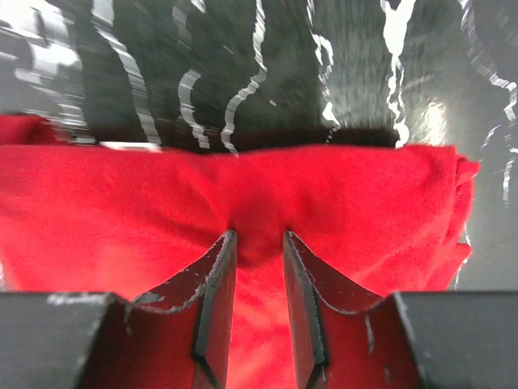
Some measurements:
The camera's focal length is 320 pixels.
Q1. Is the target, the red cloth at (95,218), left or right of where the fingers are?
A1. left

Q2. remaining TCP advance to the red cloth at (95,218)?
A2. 0.010 metres

